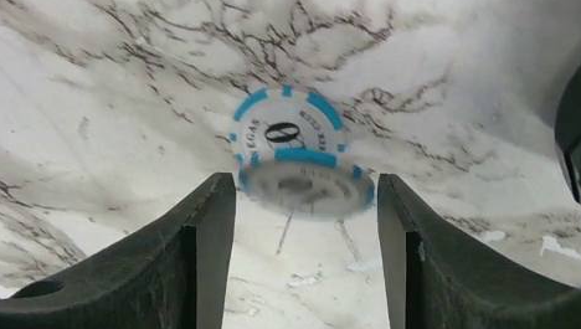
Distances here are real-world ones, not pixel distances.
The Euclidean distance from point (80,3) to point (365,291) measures 15.0 centimeters.
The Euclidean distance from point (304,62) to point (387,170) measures 4.9 centimeters.
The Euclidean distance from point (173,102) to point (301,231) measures 6.9 centimeters.
